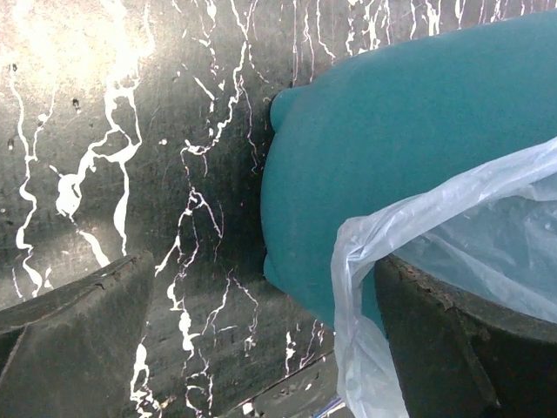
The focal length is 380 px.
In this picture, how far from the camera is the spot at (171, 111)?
approx. 8.4in

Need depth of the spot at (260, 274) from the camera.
approx. 11.2in

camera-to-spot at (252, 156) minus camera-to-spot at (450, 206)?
approx. 5.5in

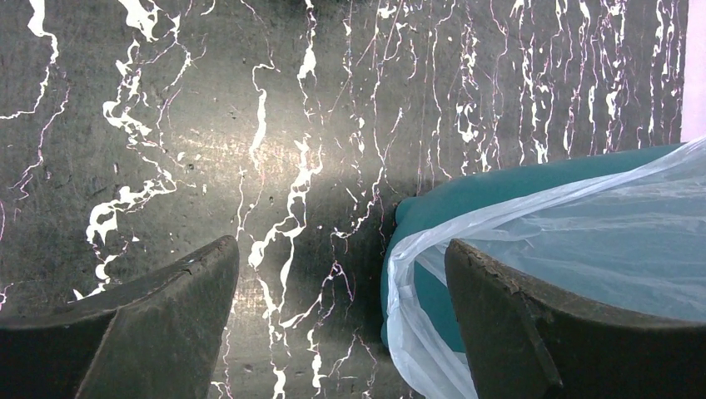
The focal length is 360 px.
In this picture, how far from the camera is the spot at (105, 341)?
approx. 2.6in

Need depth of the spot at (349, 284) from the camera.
approx. 12.7in

